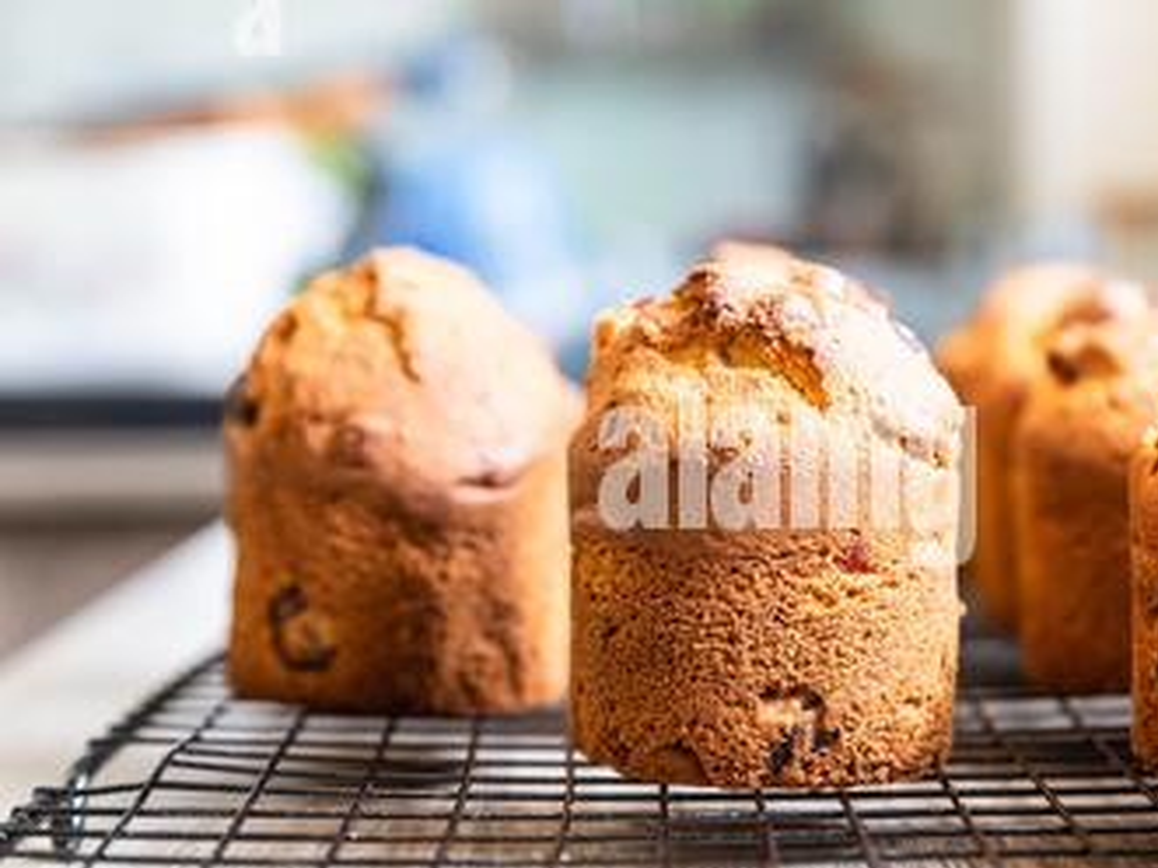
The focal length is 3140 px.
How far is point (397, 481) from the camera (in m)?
0.573
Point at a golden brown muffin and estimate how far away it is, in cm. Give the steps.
Location: (774, 537)
Endpoints: (746, 257), (774, 782)
Size in pixels = √((774 − 746)² + (782 − 257)²) = 526 px
Real size ≈ 8.5 cm
Distance = focal length × real size ÷ size in pixels = 3140 × 8.5 ÷ 526 = 50.7 cm
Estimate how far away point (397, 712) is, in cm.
57.8
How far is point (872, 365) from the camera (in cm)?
51.3
